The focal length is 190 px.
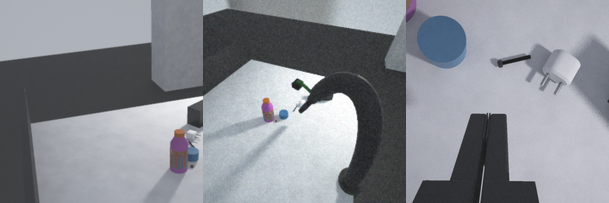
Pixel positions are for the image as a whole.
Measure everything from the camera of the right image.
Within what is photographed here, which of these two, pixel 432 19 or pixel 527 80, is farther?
pixel 527 80

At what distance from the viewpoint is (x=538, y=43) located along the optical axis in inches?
8.81

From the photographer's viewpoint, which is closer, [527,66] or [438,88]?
[438,88]

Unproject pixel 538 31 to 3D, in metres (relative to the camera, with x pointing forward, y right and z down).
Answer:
(0.224, 0.037, -0.085)

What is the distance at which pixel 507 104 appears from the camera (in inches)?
8.41

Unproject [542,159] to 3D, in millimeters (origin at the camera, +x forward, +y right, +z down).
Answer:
(220, 41, 68)

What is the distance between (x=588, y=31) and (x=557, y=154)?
0.521ft

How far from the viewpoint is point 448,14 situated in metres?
0.20

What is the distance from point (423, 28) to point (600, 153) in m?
0.24

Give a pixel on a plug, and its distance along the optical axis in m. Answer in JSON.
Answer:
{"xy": [560, 68], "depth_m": 0.203}

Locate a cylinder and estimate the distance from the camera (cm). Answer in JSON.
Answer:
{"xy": [442, 41], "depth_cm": 17.5}

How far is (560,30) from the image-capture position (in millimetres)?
230

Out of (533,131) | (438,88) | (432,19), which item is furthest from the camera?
(533,131)

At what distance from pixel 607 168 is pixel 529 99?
13.2 centimetres

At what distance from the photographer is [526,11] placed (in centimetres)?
22.2

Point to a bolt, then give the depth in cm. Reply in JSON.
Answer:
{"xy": [512, 60], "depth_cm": 21.0}

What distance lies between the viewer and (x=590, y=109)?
0.769ft

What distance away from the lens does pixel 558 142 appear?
22.4cm

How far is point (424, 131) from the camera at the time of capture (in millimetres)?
194

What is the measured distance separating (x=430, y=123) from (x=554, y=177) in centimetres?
15.6
